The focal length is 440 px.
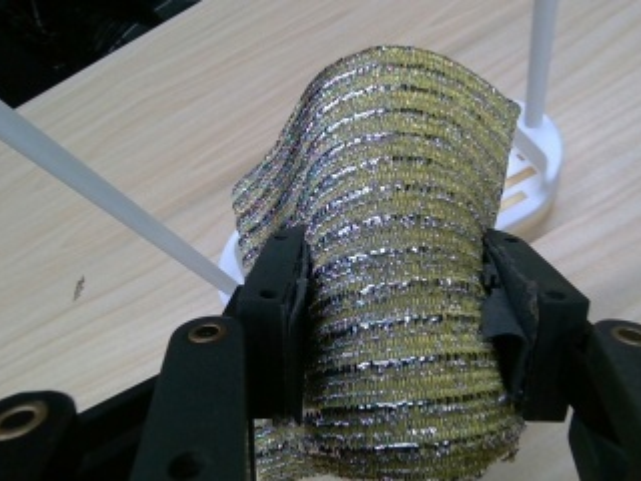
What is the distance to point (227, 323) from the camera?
0.239 feet

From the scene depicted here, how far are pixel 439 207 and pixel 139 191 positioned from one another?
0.834 ft

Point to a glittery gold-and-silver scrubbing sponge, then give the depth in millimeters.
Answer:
(391, 229), 82 millimeters

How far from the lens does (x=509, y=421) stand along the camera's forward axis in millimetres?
74

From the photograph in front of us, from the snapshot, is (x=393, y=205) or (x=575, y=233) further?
(x=575, y=233)

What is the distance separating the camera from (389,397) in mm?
71

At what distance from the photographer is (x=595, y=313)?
0.555 ft

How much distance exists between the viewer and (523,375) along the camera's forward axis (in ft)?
0.248

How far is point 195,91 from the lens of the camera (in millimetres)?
324

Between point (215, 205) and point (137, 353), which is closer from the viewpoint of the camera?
point (137, 353)

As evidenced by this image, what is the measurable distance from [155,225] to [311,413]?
0.098 m

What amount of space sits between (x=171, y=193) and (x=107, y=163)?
0.234ft

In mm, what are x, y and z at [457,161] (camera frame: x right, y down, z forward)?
(30, -17, 92)

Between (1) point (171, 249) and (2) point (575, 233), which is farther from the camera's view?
(2) point (575, 233)

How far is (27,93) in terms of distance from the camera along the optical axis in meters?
1.248

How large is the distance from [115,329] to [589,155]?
265 millimetres

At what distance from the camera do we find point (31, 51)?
124.8cm

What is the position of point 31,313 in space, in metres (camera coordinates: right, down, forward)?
(-0.176, 0.045, 0.278)
